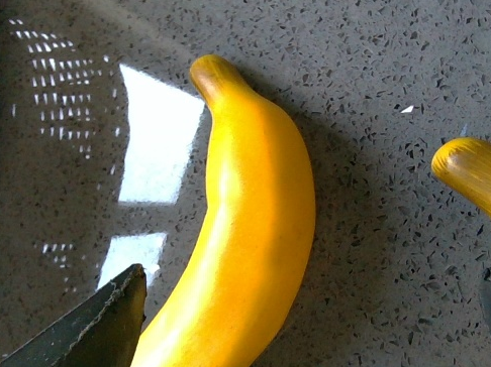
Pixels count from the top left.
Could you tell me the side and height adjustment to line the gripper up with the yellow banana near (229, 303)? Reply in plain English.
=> The horizontal and vertical correction to target the yellow banana near (229, 303) is 0.9 in left and 0.8 in down.
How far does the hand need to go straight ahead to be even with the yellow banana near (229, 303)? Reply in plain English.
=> The axial distance from the jaws to the yellow banana near (229, 303) is 0.4 in.
